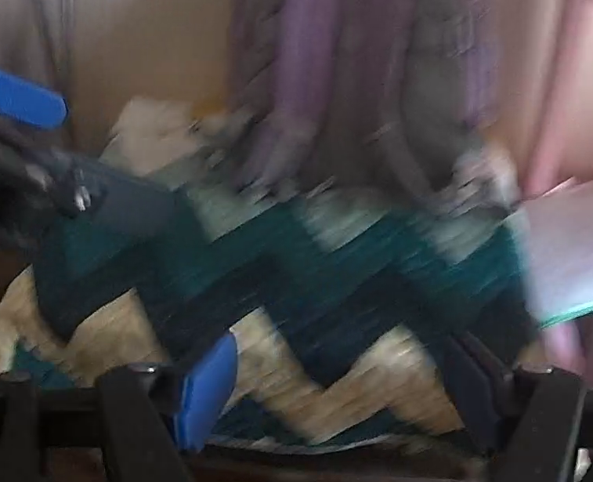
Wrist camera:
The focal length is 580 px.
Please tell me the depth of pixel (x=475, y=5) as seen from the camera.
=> about 685 mm
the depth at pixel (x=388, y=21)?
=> about 680 mm
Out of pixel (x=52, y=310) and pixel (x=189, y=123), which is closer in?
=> pixel (x=52, y=310)
